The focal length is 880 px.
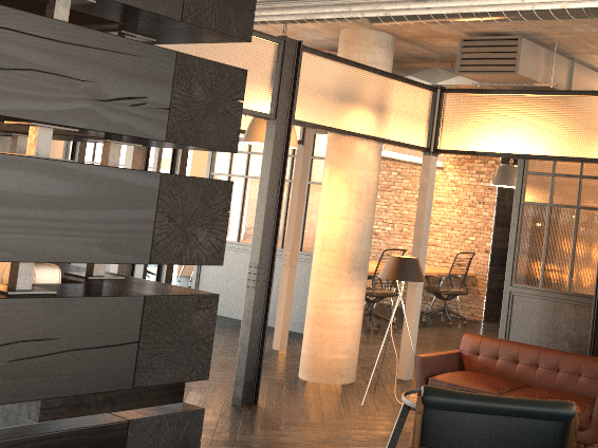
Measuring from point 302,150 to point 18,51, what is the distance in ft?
22.2

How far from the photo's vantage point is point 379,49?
7.72 metres

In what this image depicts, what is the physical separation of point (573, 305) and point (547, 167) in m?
1.39

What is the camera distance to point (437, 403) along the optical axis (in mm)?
3811

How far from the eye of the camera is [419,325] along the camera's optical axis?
12.1m

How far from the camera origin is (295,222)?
9289 mm

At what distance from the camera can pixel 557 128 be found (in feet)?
23.8

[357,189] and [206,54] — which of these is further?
[357,189]

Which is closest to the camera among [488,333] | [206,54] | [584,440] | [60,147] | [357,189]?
[584,440]

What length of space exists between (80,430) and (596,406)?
3.85 metres

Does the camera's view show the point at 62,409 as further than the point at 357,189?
No

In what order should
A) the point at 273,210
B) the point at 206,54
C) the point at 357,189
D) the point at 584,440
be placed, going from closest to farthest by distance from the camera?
the point at 584,440 < the point at 206,54 < the point at 273,210 < the point at 357,189

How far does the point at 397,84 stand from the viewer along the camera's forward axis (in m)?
7.73

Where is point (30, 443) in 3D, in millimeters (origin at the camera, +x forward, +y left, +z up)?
(2719, 719, -606)

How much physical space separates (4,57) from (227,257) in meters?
9.09

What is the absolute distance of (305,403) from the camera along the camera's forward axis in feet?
23.0

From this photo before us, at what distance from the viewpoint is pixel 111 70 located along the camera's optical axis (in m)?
2.76

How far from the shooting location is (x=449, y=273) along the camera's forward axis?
12.4m

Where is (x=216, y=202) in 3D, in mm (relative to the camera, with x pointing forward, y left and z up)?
(3088, 264, 75)

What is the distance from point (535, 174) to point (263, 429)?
3949 millimetres

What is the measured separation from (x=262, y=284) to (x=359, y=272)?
4.12ft

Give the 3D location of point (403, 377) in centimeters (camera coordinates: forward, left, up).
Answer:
(820, -97, -142)

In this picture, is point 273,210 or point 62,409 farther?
point 273,210
